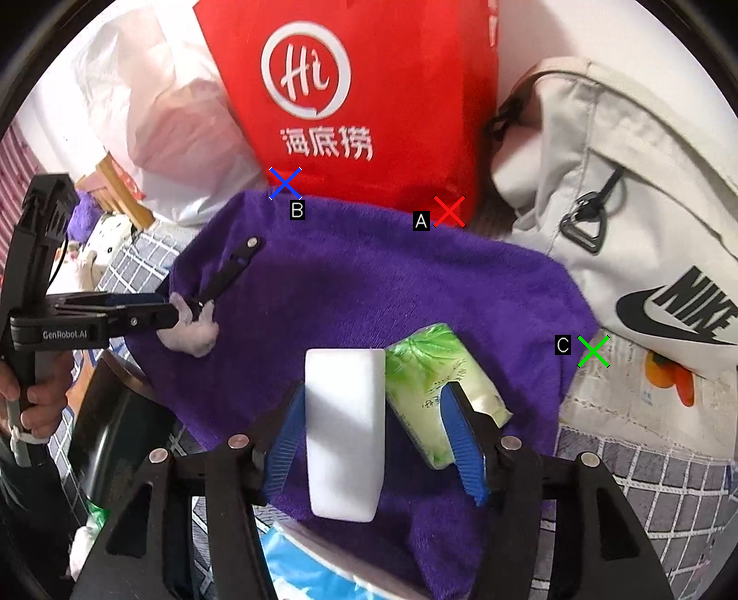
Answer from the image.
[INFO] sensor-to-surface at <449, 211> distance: 0.205 m
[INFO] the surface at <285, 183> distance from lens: 0.269 m
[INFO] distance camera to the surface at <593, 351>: 0.172 m
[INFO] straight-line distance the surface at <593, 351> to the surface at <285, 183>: 0.328 m
